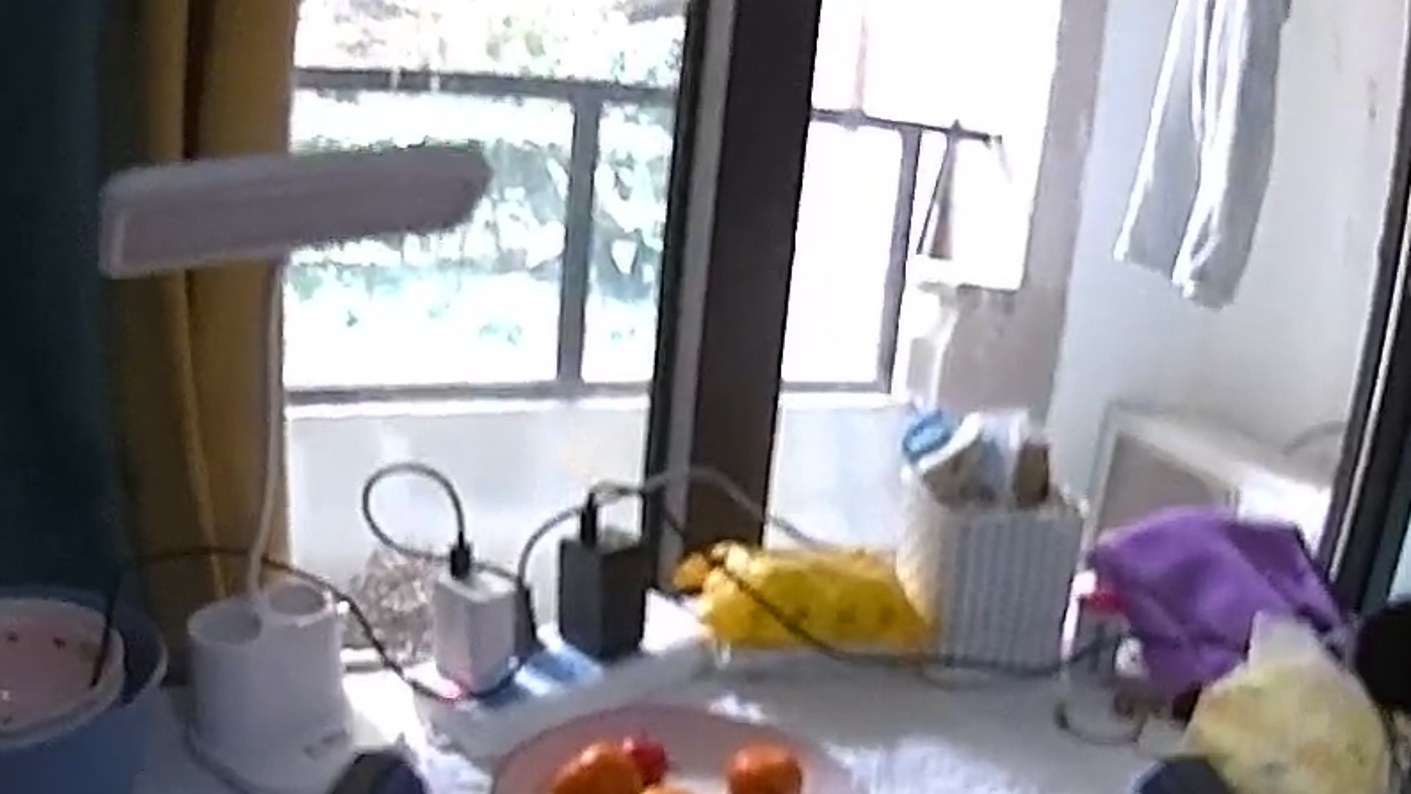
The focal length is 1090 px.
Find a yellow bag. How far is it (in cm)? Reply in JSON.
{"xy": [846, 597], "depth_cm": 66.0}
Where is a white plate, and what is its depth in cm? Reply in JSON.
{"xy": [696, 741], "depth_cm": 55.7}
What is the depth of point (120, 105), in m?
0.41
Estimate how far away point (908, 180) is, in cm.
214.9
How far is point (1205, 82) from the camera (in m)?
1.56
